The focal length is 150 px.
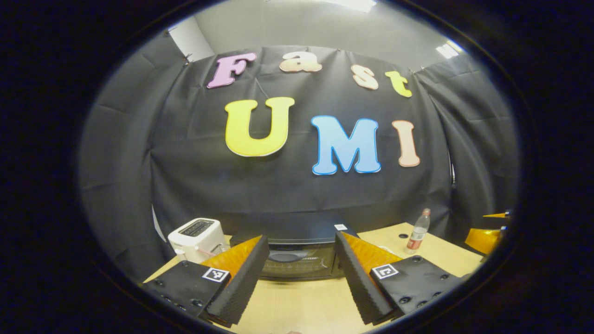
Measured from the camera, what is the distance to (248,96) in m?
0.672

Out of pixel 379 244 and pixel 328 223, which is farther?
pixel 379 244

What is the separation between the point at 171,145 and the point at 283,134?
64.7 centimetres

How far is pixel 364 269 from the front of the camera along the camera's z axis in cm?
7.0

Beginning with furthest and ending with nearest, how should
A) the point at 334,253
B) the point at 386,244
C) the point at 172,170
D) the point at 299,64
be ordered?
1. the point at 299,64
2. the point at 172,170
3. the point at 386,244
4. the point at 334,253

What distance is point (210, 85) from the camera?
659 mm

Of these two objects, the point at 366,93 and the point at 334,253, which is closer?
the point at 334,253

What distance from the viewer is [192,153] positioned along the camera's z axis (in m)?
0.621

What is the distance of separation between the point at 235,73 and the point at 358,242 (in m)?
1.035

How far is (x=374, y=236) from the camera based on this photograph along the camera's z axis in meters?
0.600

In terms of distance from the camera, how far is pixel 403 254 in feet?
1.263

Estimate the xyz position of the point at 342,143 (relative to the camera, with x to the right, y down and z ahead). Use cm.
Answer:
(22.3, -15.1, 69.3)

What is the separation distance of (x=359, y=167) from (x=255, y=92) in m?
0.708

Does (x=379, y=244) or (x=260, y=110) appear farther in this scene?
(x=260, y=110)

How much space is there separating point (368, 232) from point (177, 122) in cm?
127.9

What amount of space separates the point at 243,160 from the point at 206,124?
31.8 cm

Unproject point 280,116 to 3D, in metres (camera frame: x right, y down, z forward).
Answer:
(-0.084, -0.295, 0.674)

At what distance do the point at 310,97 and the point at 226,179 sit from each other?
0.635 meters

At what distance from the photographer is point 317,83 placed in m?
0.699

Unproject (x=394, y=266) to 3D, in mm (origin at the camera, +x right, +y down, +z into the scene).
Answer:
(63, 71, 61)

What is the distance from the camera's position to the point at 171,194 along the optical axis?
592 millimetres

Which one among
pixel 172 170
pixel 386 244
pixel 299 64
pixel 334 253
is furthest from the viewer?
pixel 299 64

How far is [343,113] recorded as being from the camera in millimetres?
707
